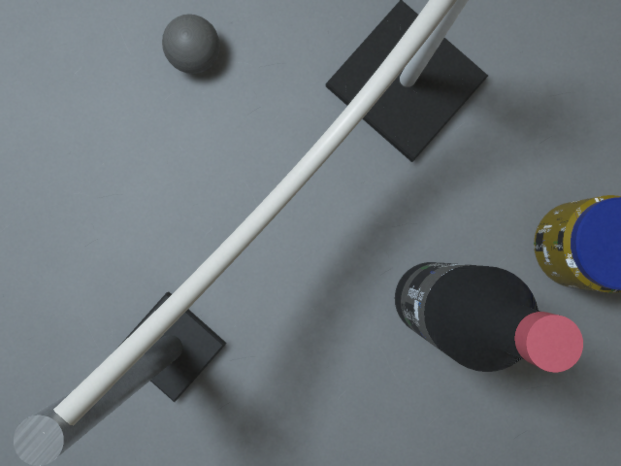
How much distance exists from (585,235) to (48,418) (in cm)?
44.5

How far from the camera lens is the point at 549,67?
61.8 cm

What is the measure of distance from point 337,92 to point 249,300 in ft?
0.760

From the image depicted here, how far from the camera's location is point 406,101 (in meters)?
0.601

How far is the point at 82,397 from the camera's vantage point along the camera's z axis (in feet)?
1.036

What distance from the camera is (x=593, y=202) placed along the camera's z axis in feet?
1.759

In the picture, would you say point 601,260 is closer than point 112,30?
Yes

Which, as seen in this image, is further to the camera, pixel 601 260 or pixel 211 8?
pixel 211 8

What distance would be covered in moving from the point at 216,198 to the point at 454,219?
0.816 ft

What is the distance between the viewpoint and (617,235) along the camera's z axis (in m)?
0.518

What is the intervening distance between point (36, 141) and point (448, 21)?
430mm

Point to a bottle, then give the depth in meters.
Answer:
(484, 317), 0.375 meters

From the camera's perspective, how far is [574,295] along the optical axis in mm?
611

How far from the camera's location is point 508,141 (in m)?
0.615

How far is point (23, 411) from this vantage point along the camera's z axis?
1.971ft

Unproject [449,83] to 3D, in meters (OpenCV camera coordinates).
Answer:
(0.143, -0.154, 0.602)

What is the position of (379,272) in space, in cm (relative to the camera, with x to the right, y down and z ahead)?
(7.2, 4.1, 60.9)
